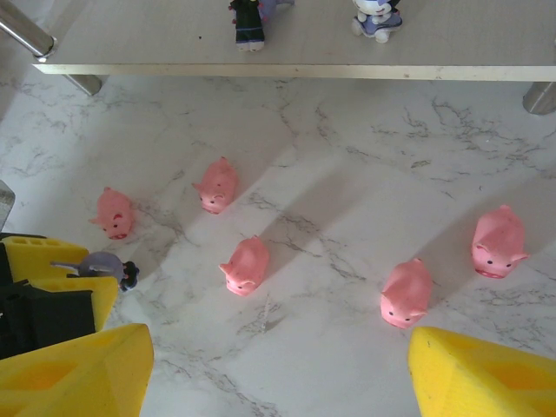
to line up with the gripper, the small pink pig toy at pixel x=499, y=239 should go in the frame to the left.
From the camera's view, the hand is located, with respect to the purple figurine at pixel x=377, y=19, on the left.
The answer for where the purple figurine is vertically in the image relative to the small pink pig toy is up.
